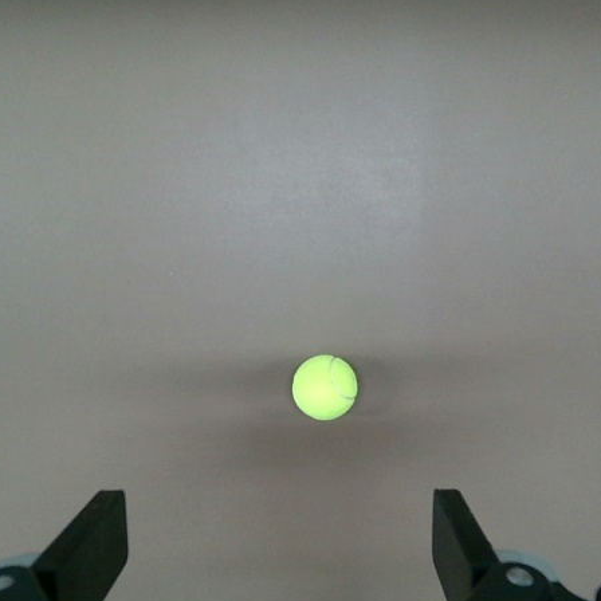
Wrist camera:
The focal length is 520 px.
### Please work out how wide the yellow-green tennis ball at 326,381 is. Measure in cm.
6.3 centimetres

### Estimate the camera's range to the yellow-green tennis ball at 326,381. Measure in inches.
19.4 inches

